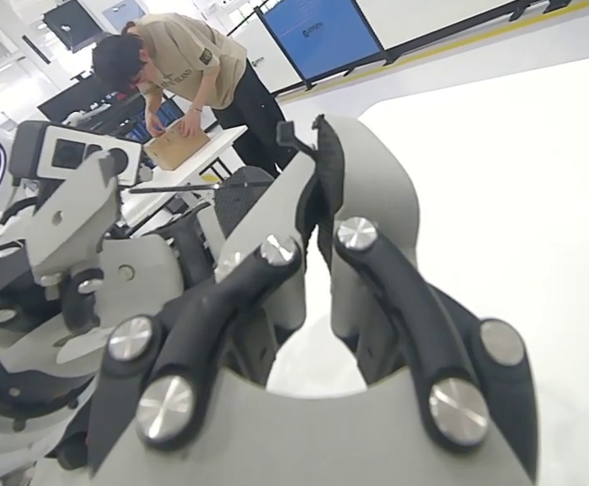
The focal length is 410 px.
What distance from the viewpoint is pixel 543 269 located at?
0.869ft

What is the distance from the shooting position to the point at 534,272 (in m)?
0.269

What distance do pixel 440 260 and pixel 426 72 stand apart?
7.819 feet

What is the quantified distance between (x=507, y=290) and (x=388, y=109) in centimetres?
45.7

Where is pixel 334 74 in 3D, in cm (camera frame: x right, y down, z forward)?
(42.3, -163.0, 339.2)

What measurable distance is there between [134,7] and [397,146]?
16.623 ft

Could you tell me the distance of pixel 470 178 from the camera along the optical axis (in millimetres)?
378

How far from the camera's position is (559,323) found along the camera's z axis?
238 millimetres

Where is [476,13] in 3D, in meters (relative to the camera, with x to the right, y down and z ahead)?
(1.220, -1.504, 2.134)

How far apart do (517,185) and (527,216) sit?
4.4 centimetres

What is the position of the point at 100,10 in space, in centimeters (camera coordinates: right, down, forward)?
(-227.2, -273.2, 412.6)

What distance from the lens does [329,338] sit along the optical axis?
358mm

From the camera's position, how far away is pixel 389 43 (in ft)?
8.975

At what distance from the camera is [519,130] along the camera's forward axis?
1.232ft

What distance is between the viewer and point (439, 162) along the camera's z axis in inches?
16.93

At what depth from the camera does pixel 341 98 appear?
295.3cm

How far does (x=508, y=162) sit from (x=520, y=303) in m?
0.165

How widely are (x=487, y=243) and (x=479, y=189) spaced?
7.6 centimetres
